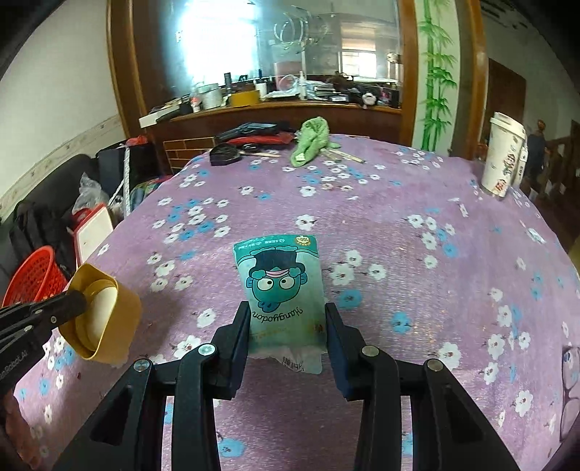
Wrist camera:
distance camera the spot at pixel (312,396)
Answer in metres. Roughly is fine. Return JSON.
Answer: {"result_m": 0.13}
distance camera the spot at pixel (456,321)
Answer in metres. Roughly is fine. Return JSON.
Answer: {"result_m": 0.16}
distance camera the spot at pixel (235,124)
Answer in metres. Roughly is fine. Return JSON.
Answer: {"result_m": 0.72}
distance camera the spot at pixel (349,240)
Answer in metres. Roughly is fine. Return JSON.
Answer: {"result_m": 0.24}
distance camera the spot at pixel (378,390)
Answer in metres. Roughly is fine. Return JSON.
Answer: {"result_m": 0.05}
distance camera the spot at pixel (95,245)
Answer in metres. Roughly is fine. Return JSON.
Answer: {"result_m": 0.62}
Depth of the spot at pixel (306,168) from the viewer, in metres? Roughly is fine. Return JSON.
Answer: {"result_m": 0.39}
